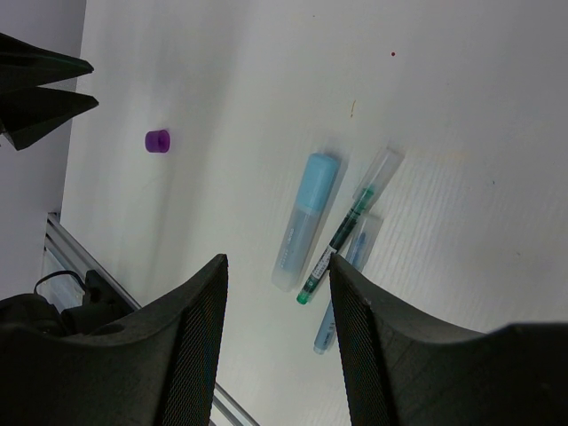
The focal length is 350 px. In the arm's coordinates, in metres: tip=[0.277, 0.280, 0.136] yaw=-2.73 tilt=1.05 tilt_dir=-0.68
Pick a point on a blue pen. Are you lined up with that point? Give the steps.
Blue pen: at (369, 225)
Going straight down, the gripper lands at: (389, 244)
Error right in the image: about -0.014 m
Error up in the image: about 0.014 m
Image right, in the arm's axes = (cos(yaw), sin(yaw)) = (cos(-2.73), sin(-2.73)) = (-0.916, -0.400)
Image up, in the arm's axes = (-sin(yaw), cos(yaw)) = (0.400, -0.916)
Move = error right * image right + error up * image up = -0.014 * (-0.916, -0.400) + 0.014 * (0.400, -0.916) = (0.018, -0.007) m
Goal = tip + move = (0.277, 0.280) + (0.018, -0.007) = (0.295, 0.273) m
Distance to move = sqrt(0.018^2 + (-0.007)^2) = 0.019 m
Lined up (within 0.02 m)? 0.019 < 0.02, so yes
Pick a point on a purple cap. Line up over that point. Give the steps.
Purple cap: at (158, 138)
Going straight down, the gripper lands at: (389, 244)
Error right in the image: about -0.271 m
Error up in the image: about 0.115 m
Image right, in the arm's axes = (cos(yaw), sin(yaw)) = (cos(-2.73), sin(-2.73)) = (-0.916, -0.400)
Image up, in the arm's axes = (-sin(yaw), cos(yaw)) = (0.400, -0.916)
Move = error right * image right + error up * image up = -0.271 * (-0.916, -0.400) + 0.115 * (0.400, -0.916) = (0.294, 0.003) m
Goal = tip + move = (0.277, 0.280) + (0.294, 0.003) = (0.571, 0.283) m
Distance to move = sqrt(0.294^2 + 0.003^2) = 0.294 m
Lined up already (within 0.02 m)? 0.294 >= 0.02, so no
